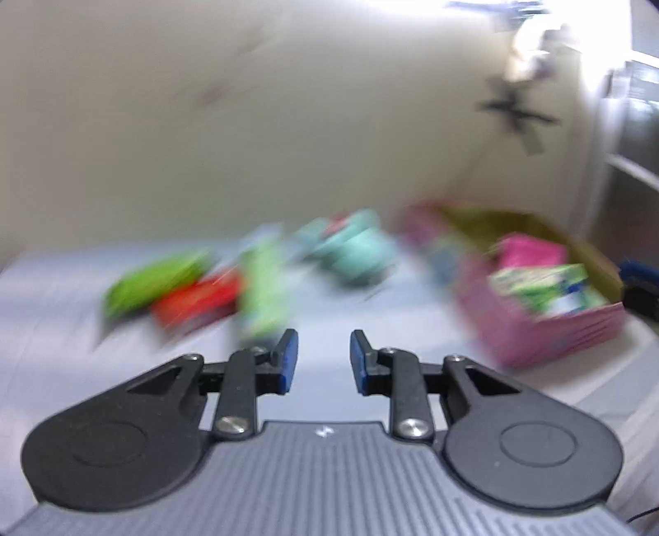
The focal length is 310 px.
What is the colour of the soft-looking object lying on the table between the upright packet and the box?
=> The object is mainly teal, with a small touch of red on top.
Range to the pink cardboard box near (531, 334)? Spell it out.
=> Twenty-four centimetres.
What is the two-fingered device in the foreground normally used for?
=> It is a gripper, which is normally used for grasping and holding objects.
Say whether pixel (428, 257) is located less than 60 centimetres from the camera that shot this. Return a boolean.
=> True
What is the direct line distance between pixel (410, 414) and the pink cardboard box near (531, 334)? Spell it out.
=> Twenty-five centimetres.
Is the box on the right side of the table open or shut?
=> The box is open.
